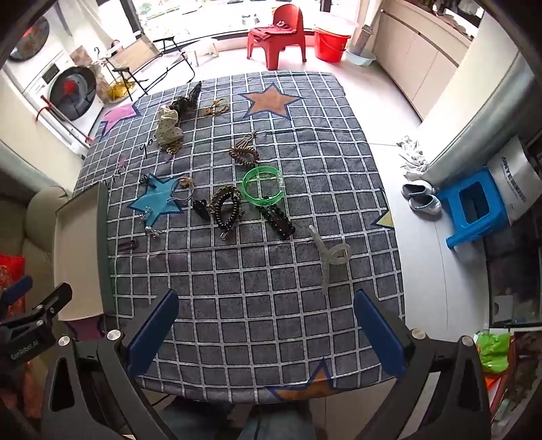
Prompt: Tell me the distance between the camera and the spot at pixel column 224, row 267. [mm] A rough figure will do. Leave out the unit.
Response: 329

Prompt: Tell me the distance between the camera and the spot at pixel column 266, row 212. [mm] A rough figure will do. Leave out the unit.
Response: 347

Prompt: Tell me the distance between the camera and the spot at pixel column 216, row 132. [mm] A rough figure will do. Leave out the unit.
Response: 410

Prompt: Tell me the distance between the camera and the spot at pixel column 409, row 149. [mm] A rough figure will do. Leave out the unit.
Response: 1024

